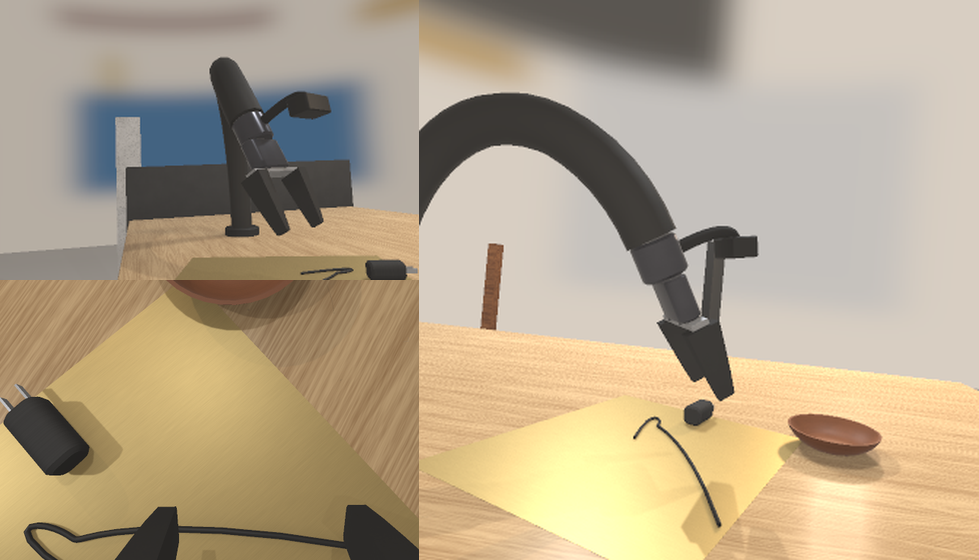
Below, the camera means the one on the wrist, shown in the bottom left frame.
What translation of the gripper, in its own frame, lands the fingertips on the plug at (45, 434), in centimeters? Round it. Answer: left by 12 cm, up by 1 cm, forward by 7 cm
